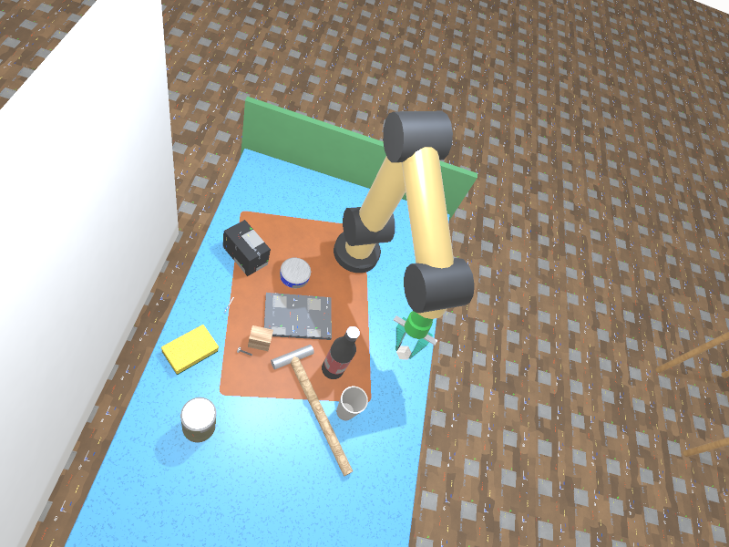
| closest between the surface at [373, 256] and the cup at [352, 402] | The cup at [352, 402]. |
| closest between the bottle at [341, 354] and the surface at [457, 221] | The bottle at [341, 354]. |
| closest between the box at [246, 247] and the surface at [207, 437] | The surface at [207, 437]. |
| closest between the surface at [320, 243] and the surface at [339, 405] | The surface at [339, 405]. |
